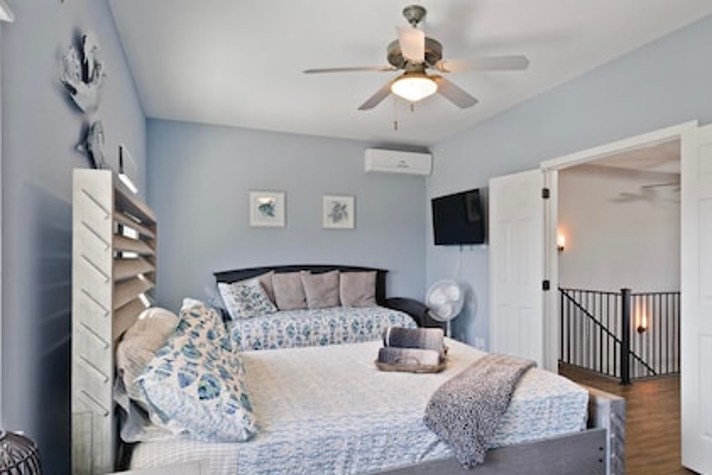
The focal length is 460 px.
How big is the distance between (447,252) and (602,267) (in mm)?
2508

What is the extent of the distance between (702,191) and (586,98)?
120 cm

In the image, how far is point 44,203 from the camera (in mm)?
1562

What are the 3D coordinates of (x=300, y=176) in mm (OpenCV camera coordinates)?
(-615, -690, 5401)

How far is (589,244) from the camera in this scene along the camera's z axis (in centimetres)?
615

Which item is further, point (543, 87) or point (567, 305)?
point (567, 305)

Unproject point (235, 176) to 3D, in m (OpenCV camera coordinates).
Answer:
(-1.28, -0.66, 5.19)

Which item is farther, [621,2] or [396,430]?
[621,2]

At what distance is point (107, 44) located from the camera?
267cm

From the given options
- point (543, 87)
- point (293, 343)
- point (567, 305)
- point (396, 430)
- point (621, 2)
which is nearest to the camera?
point (396, 430)

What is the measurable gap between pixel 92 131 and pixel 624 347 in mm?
4774

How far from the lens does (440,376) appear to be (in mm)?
2365

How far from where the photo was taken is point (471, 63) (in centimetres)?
255

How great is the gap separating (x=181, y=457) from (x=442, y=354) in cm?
145

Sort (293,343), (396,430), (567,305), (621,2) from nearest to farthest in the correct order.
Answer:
1. (396,430)
2. (621,2)
3. (293,343)
4. (567,305)

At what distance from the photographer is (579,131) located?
11.5ft

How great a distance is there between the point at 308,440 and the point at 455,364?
1.20 meters

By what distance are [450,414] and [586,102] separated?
2737 millimetres

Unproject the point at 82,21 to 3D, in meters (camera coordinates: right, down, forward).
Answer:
(-1.14, -0.90, 2.06)

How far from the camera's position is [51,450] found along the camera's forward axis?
162cm

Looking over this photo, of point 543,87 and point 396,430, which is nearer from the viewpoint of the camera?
point 396,430

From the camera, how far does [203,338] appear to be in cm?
200

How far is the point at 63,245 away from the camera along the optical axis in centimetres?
177
